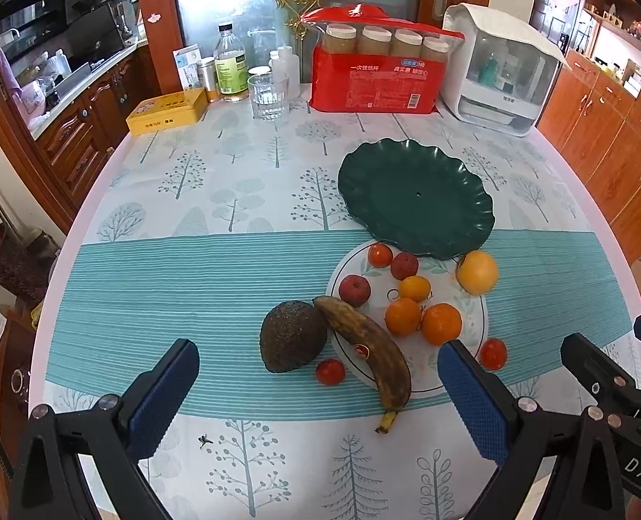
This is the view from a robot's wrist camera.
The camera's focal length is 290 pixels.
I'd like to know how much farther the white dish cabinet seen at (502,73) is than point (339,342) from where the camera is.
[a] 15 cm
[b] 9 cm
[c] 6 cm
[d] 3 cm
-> a
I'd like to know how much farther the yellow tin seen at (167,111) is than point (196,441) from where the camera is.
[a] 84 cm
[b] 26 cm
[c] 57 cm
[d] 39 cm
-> b
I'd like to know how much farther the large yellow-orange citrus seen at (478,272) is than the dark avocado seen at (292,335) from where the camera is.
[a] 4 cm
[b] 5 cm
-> b
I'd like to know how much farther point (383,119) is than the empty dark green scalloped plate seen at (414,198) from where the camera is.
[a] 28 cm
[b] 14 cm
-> b
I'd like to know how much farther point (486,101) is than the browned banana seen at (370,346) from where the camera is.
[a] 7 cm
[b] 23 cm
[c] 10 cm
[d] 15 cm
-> b
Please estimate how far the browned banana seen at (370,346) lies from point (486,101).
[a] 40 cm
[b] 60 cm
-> b
